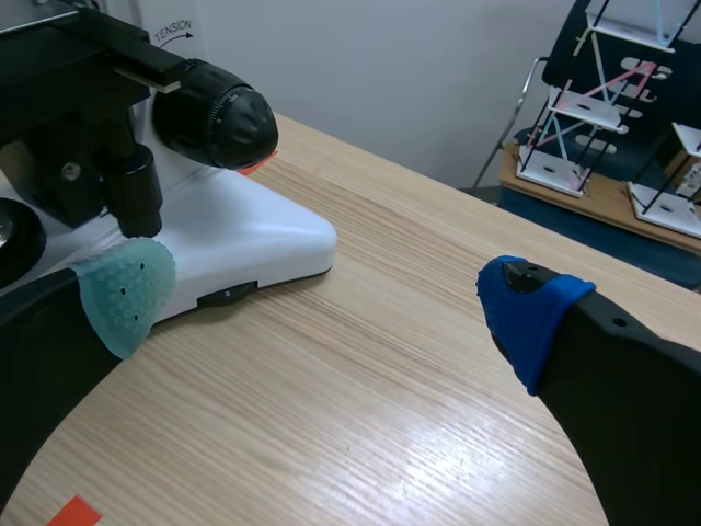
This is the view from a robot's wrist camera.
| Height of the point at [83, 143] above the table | 14.0 cm |
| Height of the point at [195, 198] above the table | 6.3 cm |
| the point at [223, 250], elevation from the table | 5.1 cm |
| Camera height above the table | 26.6 cm |
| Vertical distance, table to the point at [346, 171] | 0.0 cm |
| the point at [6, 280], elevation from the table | 7.8 cm |
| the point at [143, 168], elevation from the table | 13.2 cm |
